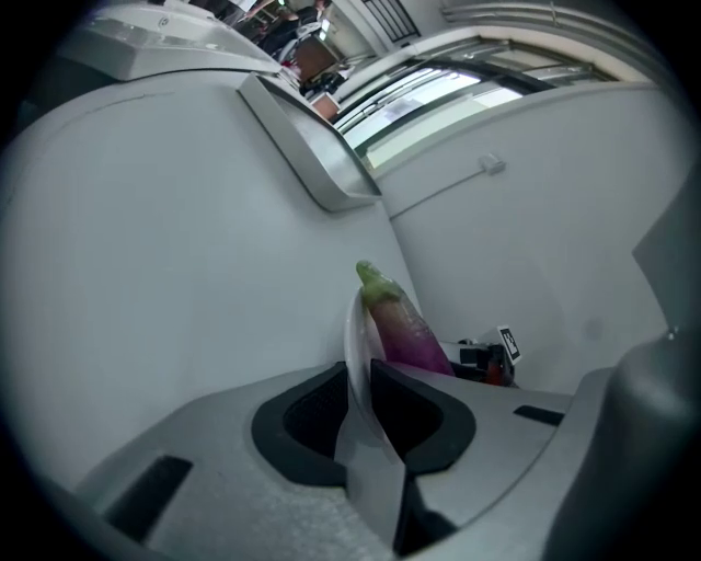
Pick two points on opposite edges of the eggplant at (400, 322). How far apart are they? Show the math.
Actual size ≈ 3.4 cm
Edge pixels: (379, 334), (418, 312)
Size in the image = √((418 − 379)² + (334 − 312)²) = 45 px
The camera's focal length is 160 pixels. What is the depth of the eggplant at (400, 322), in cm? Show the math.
Depth = focal length × actual size / size in the image = 160 × 3.4 / 45 = 12.1 cm
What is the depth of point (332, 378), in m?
0.083
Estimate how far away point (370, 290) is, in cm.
12.9
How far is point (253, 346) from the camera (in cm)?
9.1
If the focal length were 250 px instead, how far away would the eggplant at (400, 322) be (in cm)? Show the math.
Depth = focal length × actual size / size in the image = 250 × 3.4 / 45 = 18.9 cm
